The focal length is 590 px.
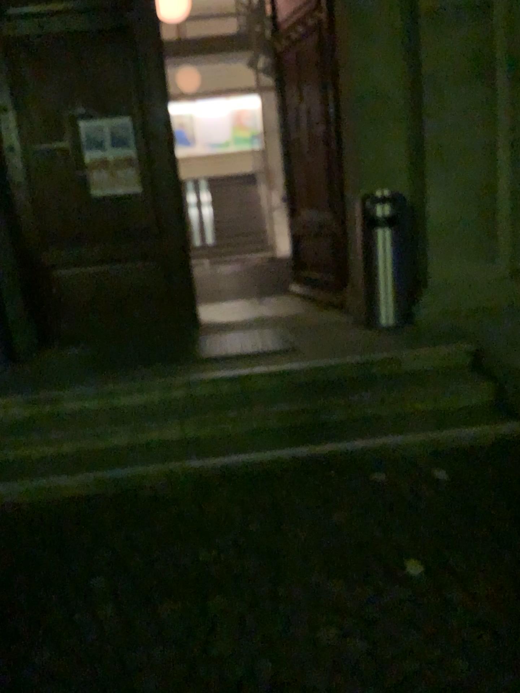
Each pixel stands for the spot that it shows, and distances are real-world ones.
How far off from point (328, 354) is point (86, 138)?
9.06 ft

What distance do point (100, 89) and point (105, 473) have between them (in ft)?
10.7

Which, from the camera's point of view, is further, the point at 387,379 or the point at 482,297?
the point at 482,297

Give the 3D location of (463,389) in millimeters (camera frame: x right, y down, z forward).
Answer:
(1301, 324, 3742)

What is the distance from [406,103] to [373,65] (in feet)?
1.28

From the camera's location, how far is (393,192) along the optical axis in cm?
479

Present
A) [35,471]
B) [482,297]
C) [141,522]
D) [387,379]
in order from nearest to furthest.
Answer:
[141,522] → [35,471] → [387,379] → [482,297]

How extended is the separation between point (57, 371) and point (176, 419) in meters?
1.25

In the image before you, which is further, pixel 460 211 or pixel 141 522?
pixel 460 211

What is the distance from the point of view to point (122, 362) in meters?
4.53

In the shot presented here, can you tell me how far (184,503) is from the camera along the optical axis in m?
3.11

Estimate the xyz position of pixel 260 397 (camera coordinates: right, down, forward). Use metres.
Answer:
(0.01, 0.39, 3.88)

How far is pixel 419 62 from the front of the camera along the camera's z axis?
176 inches

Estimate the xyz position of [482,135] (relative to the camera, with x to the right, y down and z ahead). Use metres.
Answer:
(1.70, -1.55, 4.49)

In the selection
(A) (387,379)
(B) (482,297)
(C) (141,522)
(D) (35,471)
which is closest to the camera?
(C) (141,522)

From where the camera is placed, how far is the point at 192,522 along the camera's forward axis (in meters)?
2.93

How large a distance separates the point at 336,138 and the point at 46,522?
145 inches

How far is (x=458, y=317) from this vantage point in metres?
4.56

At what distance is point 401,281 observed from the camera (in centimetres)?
461

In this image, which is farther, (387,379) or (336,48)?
(336,48)

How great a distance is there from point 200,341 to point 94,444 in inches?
55.5

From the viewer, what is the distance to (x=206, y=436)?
3.60 meters

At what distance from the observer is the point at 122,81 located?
4.90 metres
